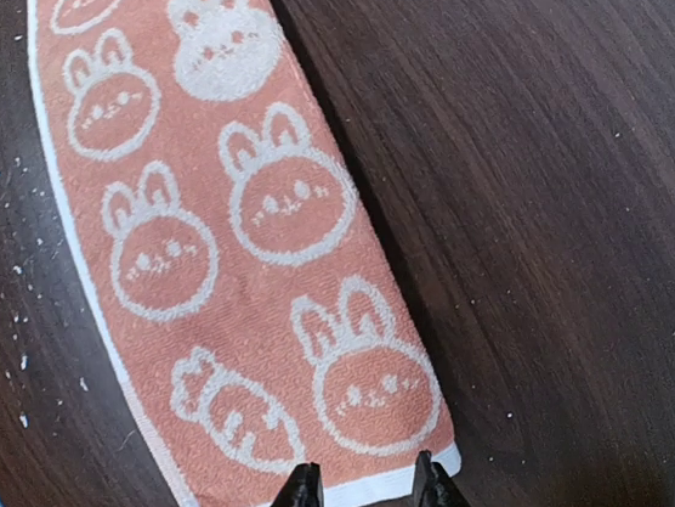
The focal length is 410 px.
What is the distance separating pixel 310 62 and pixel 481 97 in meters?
0.08

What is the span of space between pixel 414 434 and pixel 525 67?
0.17 meters

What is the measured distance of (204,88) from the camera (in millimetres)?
165

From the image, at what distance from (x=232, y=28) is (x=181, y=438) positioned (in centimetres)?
17.9

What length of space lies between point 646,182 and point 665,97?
0.06 m

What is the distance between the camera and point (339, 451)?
0.497 feet

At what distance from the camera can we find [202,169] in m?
0.16

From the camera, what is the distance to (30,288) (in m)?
0.17

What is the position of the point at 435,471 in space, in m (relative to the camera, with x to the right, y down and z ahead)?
(0.021, 0.048, 0.081)

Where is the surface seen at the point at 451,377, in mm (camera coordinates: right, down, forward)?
(47, 51, 161)

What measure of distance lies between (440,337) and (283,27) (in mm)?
155

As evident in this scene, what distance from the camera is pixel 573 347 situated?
0.527 ft

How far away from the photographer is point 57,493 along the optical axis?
160mm

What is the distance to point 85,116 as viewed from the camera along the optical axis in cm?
16.0

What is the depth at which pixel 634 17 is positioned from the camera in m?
0.17

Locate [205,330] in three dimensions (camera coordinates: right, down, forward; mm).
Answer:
(-52, 30, 156)

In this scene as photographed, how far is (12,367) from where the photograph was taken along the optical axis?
0.16 meters

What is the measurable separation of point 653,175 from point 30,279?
0.32 meters
